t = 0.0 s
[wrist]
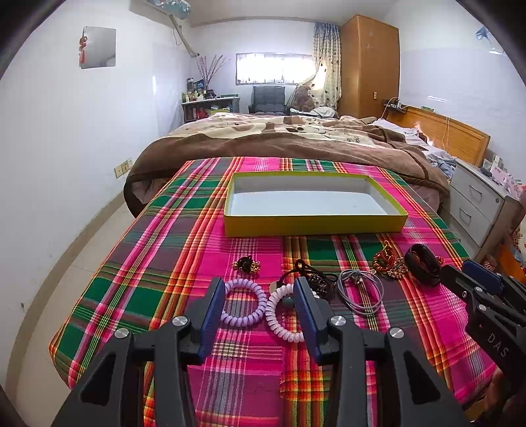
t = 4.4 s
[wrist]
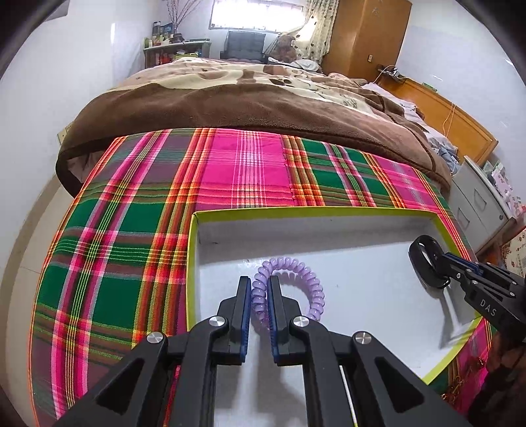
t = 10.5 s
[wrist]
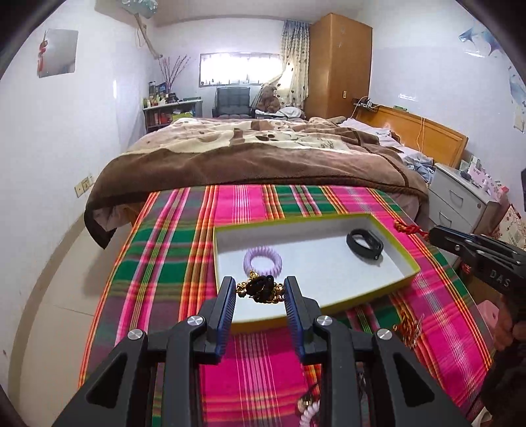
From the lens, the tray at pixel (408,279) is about 0.223 m away.
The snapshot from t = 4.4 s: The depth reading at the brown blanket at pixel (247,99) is 0.534 m.
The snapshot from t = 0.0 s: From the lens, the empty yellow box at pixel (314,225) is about 0.256 m away.
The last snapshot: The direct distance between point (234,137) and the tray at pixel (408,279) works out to 1.029 m.
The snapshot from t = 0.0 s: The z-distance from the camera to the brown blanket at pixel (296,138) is 0.930 m.
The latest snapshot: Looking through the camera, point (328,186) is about 0.481 m away.
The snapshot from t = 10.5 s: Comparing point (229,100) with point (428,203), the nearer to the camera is point (428,203).
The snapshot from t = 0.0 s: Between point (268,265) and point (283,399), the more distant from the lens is point (268,265).
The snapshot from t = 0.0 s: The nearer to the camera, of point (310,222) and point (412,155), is point (310,222).
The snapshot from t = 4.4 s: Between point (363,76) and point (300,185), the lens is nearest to point (300,185).
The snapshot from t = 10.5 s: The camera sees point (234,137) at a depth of 1.007 m.
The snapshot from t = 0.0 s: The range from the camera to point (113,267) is 0.209 m.
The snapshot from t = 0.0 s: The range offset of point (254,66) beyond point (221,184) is 1.864 m.
